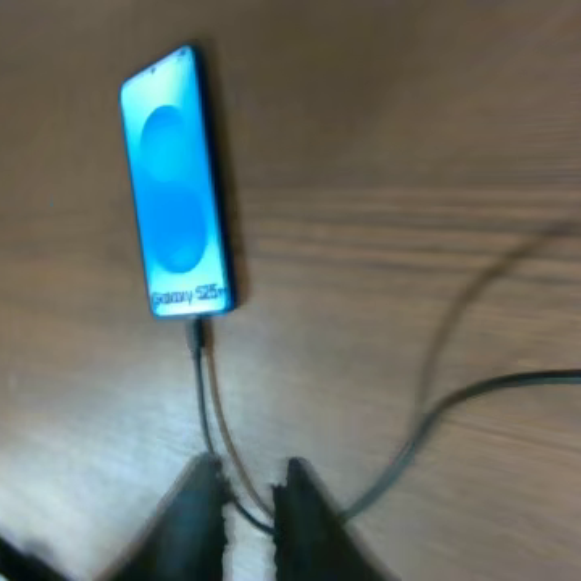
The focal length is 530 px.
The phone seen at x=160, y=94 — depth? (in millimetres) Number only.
320
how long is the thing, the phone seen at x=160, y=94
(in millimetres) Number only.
156
